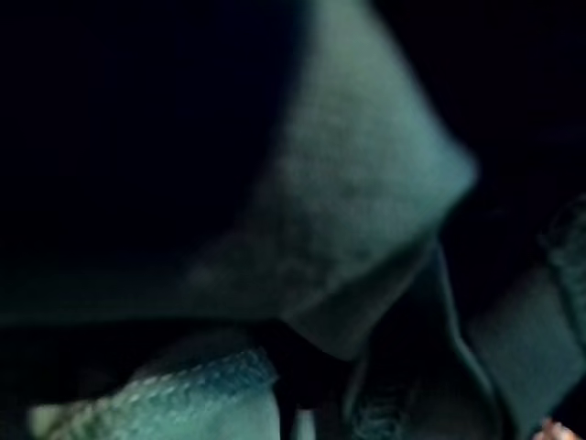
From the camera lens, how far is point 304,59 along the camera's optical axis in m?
0.044

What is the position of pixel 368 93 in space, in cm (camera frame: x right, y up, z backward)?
(1.1, 2.2, -4.5)

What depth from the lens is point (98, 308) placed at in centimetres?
4.1

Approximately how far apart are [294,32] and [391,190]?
0.095 feet

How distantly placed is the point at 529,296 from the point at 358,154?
0.038 m

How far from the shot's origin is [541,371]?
0.155 feet

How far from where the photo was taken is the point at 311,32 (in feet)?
0.140

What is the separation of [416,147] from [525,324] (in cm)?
3.5

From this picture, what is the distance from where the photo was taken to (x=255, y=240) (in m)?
0.046

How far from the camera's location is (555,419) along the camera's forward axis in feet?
0.249

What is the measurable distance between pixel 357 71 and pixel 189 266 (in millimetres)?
41

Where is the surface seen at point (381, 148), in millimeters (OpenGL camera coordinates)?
(14, 13, -47)

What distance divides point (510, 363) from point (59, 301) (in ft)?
0.236

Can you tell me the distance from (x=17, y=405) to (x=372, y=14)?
8.2 centimetres

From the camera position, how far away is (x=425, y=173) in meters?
0.048

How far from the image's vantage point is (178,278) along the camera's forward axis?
1.72 inches

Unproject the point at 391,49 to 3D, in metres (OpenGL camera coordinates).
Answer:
(0.015, 0.029, -0.046)

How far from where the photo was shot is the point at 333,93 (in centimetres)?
4.5
